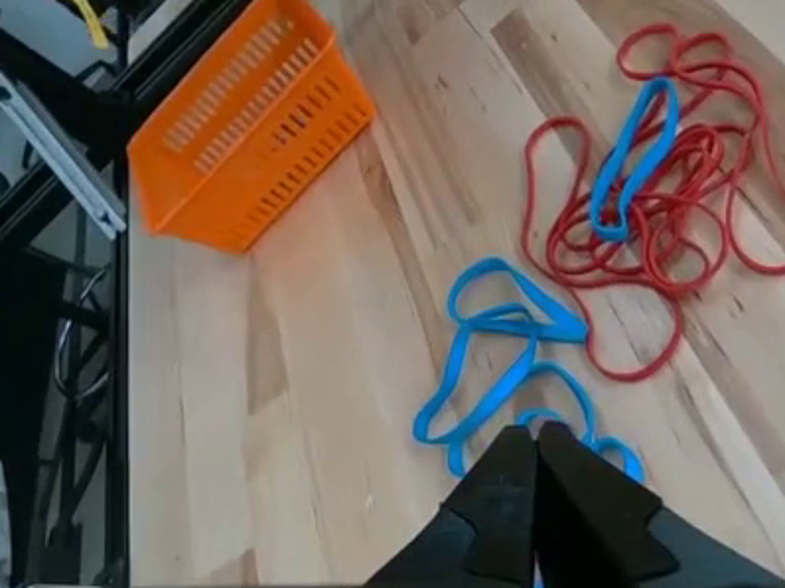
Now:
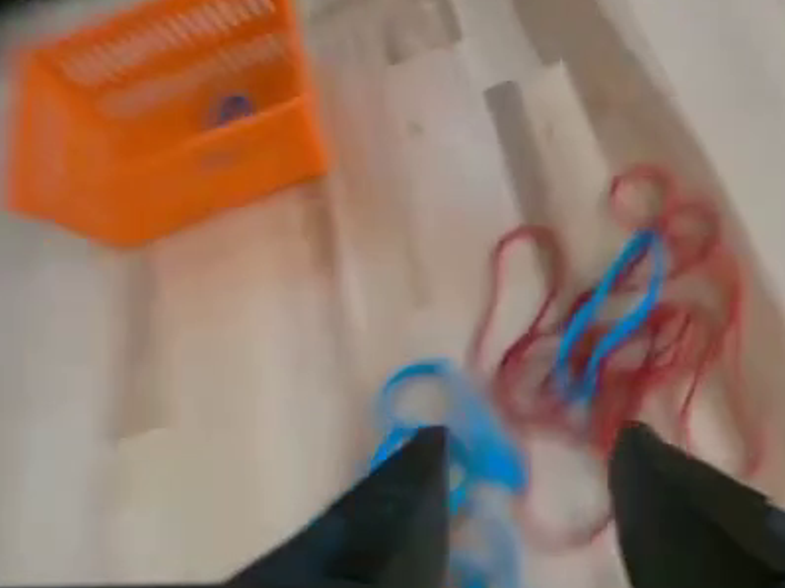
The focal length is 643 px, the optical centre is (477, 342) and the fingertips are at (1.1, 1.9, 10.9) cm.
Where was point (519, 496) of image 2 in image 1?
[586, 345]
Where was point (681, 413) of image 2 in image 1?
[725, 222]
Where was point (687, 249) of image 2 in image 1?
[699, 79]
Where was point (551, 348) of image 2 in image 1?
[588, 211]
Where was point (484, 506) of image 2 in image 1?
[556, 366]
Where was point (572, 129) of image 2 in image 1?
[573, 24]
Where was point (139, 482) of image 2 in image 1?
[272, 442]
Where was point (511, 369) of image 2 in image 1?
[556, 243]
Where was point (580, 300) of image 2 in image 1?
[605, 160]
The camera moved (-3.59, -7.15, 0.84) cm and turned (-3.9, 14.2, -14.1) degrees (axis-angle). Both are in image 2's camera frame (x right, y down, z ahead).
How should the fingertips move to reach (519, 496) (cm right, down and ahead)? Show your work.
Match in image 1: (586, 345)
Lens distortion: small
Corrected for the turn = (586, 345) rotated by (3.9, -14.2, 14.1) degrees = (428, 308)
Shift in y = 308 - 496 = -188 px
Pixels from centre = 308 - 342 = -34 px
Depth = (focal length * move down - pixels from centre * move ahead) / shift = (643 * (-7.15) - (-34) * 0.84) / (-188) = (-4597.45 - (-28.56)) / (-188) = -4568.89 / (-188) = 24.3 cm
Right of the camera = (x - centre x) * depth / focal length = (519 - 477) * 24.3 / 643 = 1.6 cm
Down from the camera = (y - centre y) * depth / focal length = (496 - 342) * 24.3 / 643 = 5.8 cm
Offset = (right, down, depth) - fingertips = (1.6, 5.8, 24.3) - (1.1, 1.9, 10.9) = (0.5, 3.9, 13.4) cm
If I closed now, would that point be between the fingertips? no
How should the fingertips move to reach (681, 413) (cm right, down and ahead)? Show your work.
Match in image 1: (725, 222)
Lens distortion: small
Corrected for the turn = (725, 222) rotated by (3.9, -14.2, 14.1) degrees = (583, 228)
Shift in y = 228 - 413 = -185 px
Pixels from centre = 228 - 342 = -114 px
Depth = (focal length * move down - pixels from centre * move ahead) / shift = (643 * (-7.15) - (-114) * 0.84) / (-185) = (-4597.45 - (-95.76)) / (-185) = -4501.69 / (-185) = 24.3 cm
Right of the camera = (x - centre x) * depth / focal length = (681 - 477) * 24.3 / 643 = 7.7 cm
Down from the camera = (y - centre y) * depth / focal length = (413 - 342) * 24.3 / 643 = 2.7 cm
Offset = (right, down, depth) - fingertips = (7.7, 2.7, 24.3) - (1.1, 1.9, 10.9) = (6.6, 0.8, 13.4) cm
If I closed now, would that point be between the fingertips? no
